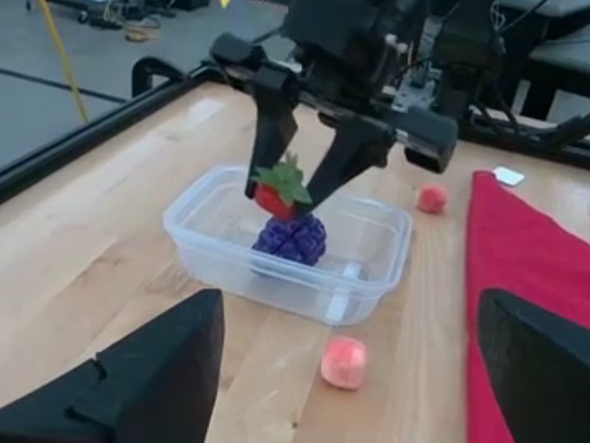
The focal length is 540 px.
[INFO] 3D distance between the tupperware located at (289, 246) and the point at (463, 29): 44 cm.
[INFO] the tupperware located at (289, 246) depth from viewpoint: 40 cm.
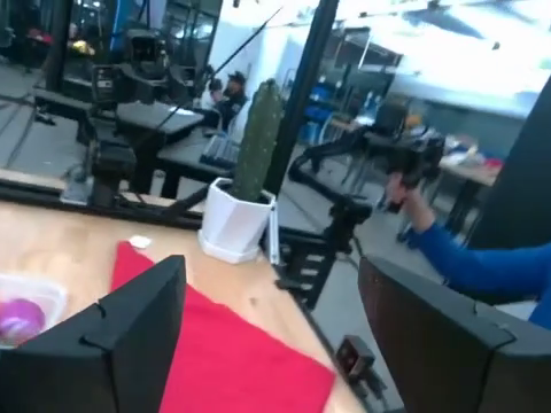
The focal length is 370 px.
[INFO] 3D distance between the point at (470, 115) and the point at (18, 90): 503 cm.
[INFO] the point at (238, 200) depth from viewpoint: 69 cm.
